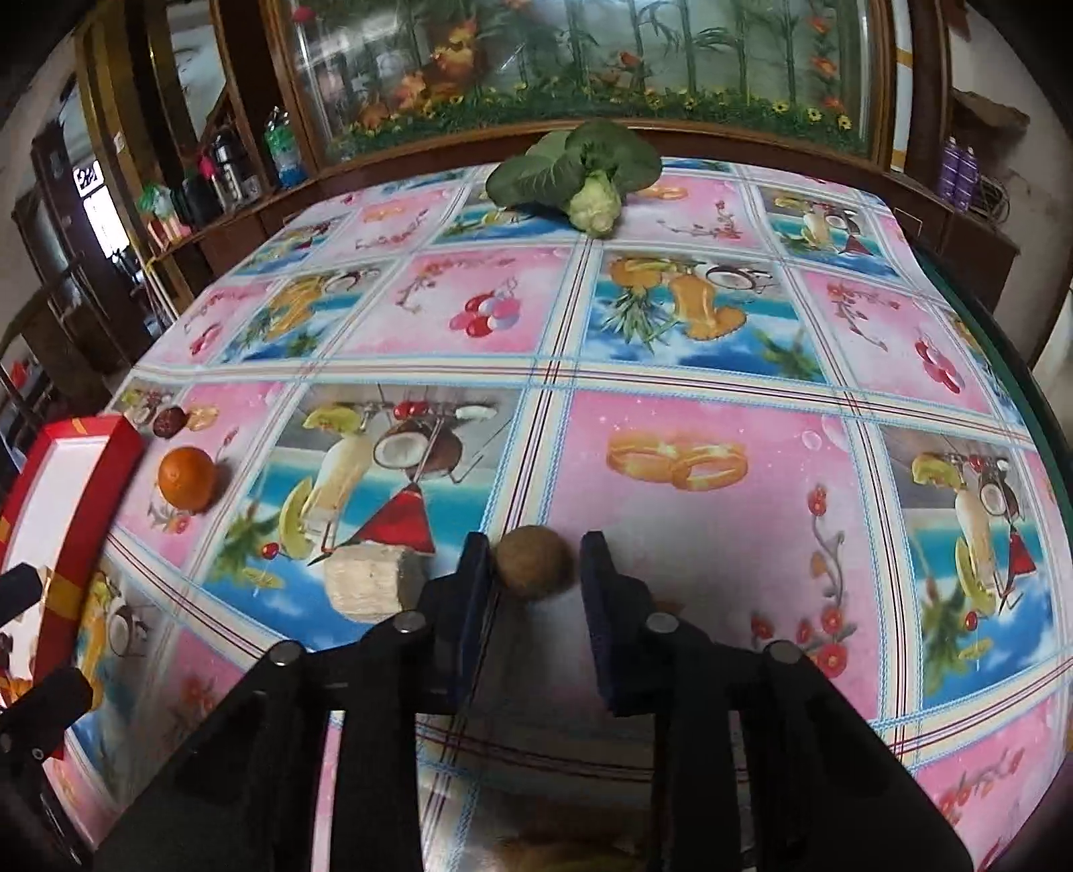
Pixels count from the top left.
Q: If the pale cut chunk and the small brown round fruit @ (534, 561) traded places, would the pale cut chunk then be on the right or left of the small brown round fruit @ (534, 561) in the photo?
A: Right.
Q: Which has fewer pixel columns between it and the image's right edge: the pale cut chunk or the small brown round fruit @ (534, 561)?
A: The small brown round fruit.
